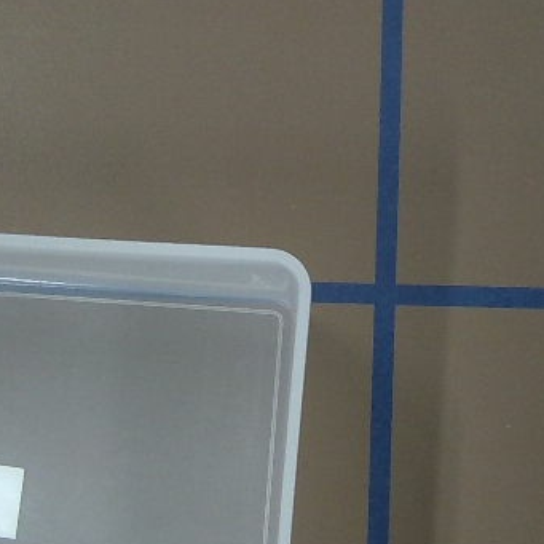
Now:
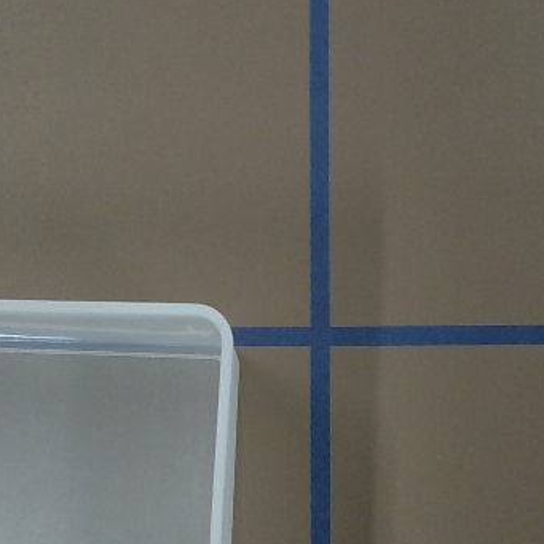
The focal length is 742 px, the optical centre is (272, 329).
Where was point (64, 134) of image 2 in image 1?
[116, 68]
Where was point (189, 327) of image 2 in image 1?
[254, 278]
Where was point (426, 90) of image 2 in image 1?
[510, 32]
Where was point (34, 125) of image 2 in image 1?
[84, 57]
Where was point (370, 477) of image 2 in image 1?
[433, 445]
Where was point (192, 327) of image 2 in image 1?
[258, 278]
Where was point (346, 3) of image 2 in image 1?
out of view
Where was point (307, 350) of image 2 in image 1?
[370, 308]
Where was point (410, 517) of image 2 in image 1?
[473, 488]
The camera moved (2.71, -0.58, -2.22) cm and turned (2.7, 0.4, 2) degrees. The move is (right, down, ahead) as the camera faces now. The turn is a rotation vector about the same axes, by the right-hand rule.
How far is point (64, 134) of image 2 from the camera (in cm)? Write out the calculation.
Same point in image 1: (116, 68)
Lens distortion: small
Corrected for the turn = (116, 68) rotated by (-2.7, -0.4, -2) degrees = (105, 112)
Shift in x = 105 - 64 = 41 px
Pixels from centre = 105 - 272 = -167 px
Depth = (focal length * move right - pixels from centre * move ahead) / shift = (742 * 2.71 - (-167) * (-2.22)) / 41 = (2010.82 - 370.74) / 41 = 1640.08 / 41 = 40.0 cm
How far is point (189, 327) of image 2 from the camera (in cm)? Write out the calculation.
Same point in image 1: (254, 278)
Lens distortion: small
Corrected for the turn = (254, 278) rotated by (-2.7, -0.4, -2) degrees = (248, 314)
Shift in x = 248 - 189 = 59 px
Pixels from centre = 248 - 272 = -24 px
Depth = (focal length * move right - pixels from centre * move ahead) / shift = (742 * 2.71 - (-24) * (-2.22)) / 59 = (2010.82 - 53.28) / 59 = 1957.54 / 59 = 33.2 cm
